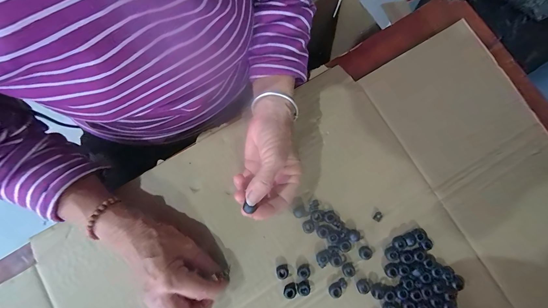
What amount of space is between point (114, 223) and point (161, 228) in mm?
46

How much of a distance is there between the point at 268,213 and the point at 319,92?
190mm

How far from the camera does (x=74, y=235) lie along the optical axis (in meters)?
0.31

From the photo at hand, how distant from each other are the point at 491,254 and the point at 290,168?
278 millimetres

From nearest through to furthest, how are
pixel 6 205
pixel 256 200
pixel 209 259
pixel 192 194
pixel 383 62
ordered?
pixel 256 200
pixel 209 259
pixel 192 194
pixel 383 62
pixel 6 205

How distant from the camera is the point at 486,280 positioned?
1.014 ft

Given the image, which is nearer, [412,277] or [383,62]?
[412,277]

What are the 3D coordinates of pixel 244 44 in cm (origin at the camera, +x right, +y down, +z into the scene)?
(-3.4, -12.9, 29.0)

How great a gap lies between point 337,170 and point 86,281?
0.34 m

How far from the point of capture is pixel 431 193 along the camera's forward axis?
329mm

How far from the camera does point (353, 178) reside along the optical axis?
13.03 inches

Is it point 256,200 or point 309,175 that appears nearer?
point 256,200

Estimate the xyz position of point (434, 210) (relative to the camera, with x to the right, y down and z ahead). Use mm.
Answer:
(212, 75, 326)

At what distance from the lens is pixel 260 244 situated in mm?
310

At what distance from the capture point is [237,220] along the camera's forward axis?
1.031ft

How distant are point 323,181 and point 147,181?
0.757 ft

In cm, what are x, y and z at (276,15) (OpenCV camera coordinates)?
(0.3, -16.4, 29.3)

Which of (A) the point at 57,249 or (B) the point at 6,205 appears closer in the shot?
(A) the point at 57,249

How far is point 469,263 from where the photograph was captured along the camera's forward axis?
1.027 ft

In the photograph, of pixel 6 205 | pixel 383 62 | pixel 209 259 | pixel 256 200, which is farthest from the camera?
pixel 6 205

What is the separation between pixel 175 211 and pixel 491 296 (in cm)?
40.7

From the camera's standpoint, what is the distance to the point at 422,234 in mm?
312

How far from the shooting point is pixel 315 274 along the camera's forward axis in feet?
1.00
